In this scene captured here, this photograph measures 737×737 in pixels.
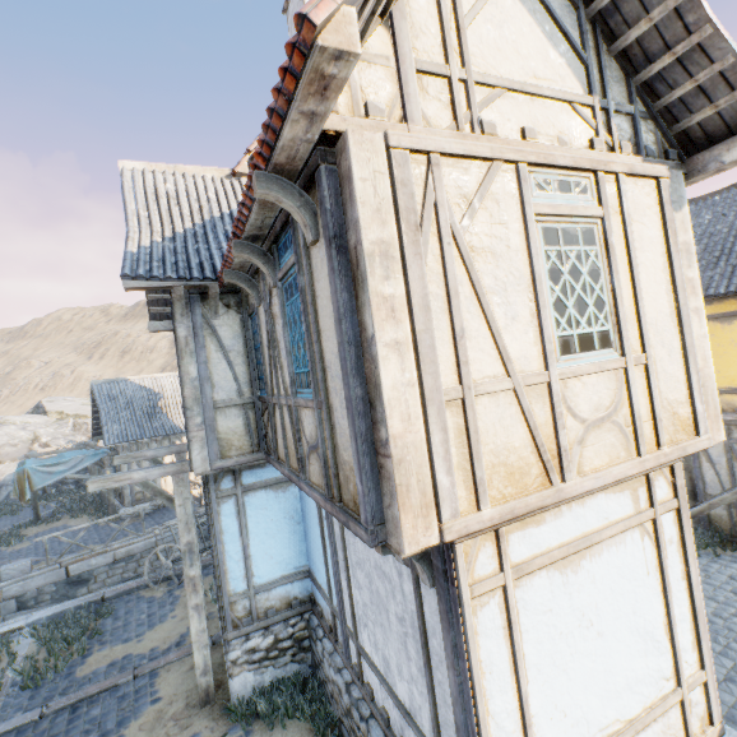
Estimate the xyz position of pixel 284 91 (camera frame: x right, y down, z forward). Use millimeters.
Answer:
(-509, -1684, 2416)

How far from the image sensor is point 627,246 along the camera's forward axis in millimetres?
3998

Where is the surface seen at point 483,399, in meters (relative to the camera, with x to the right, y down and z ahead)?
(0.90, 0.24, 3.20)

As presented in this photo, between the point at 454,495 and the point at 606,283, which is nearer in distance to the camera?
the point at 454,495

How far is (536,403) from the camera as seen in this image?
3.42 metres

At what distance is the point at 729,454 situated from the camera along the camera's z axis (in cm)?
972

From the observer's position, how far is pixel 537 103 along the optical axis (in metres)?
3.78

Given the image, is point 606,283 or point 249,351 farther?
point 249,351

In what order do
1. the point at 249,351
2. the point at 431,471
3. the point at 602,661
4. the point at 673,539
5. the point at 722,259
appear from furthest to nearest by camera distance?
the point at 722,259, the point at 249,351, the point at 673,539, the point at 602,661, the point at 431,471

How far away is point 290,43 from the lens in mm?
2096

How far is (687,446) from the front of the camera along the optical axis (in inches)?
164

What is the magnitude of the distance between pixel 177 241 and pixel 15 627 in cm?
1076

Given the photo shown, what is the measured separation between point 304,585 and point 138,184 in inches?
324

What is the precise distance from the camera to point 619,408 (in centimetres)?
384

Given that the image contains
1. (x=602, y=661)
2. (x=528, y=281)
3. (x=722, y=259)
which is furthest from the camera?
(x=722, y=259)

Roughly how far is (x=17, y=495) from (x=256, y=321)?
17.7 m

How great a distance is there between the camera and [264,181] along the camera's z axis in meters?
3.15

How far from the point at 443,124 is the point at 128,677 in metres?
10.5

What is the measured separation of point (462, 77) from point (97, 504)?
24.8 m

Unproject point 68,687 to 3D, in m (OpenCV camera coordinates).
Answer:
(-5.76, 6.11, 7.96)

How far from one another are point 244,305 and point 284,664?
6.29m

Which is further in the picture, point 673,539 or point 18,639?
point 18,639

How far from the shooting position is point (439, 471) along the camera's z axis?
2.95 m
